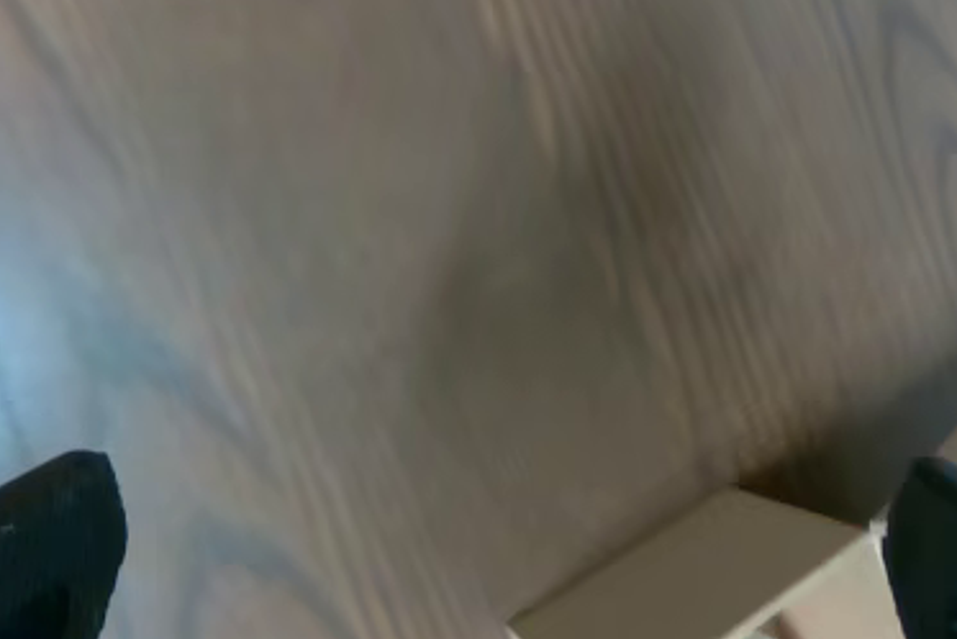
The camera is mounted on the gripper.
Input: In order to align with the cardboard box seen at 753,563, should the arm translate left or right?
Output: Confirmed: right.
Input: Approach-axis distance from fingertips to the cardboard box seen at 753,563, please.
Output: Approximately 176 millimeters.
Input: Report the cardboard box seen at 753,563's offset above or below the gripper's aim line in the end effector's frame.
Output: You'd move 214 millimeters down.
